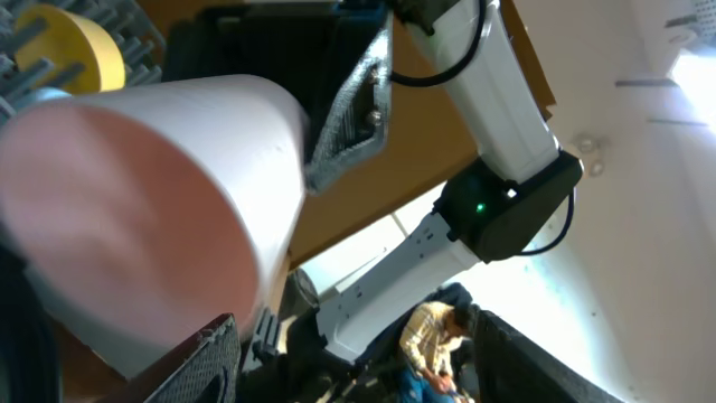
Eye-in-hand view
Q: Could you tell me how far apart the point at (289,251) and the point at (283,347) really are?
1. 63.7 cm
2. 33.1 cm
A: 2
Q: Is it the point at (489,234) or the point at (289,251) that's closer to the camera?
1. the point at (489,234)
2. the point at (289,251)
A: 1
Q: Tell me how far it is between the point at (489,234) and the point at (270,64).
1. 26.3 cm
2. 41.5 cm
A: 1
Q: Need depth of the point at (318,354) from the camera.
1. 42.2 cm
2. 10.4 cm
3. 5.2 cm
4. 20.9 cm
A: 1
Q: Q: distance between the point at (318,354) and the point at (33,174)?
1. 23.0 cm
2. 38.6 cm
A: 2
